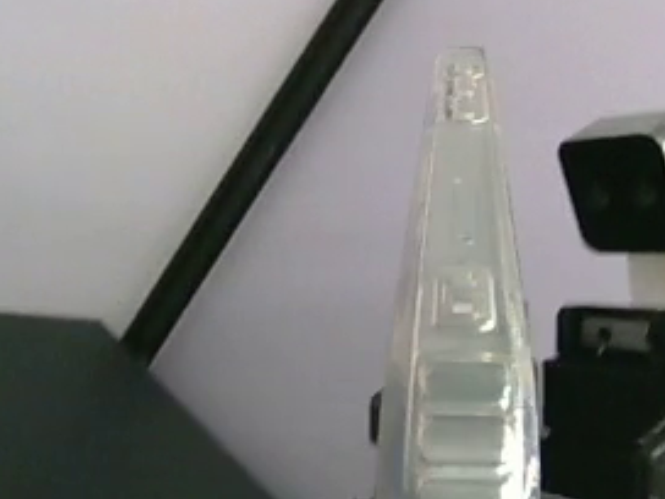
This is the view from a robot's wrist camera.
How far back from the lens is the spot at [226, 67]?
Approx. 88.8cm
Could you check which is nearer to the camera, the spot at [534, 108] or the spot at [145, 324]?
The spot at [534, 108]
distance from camera to the spot at [309, 250]?
Approx. 94.4cm
Camera-to-spot at [40, 91] range?
Approx. 76.2cm
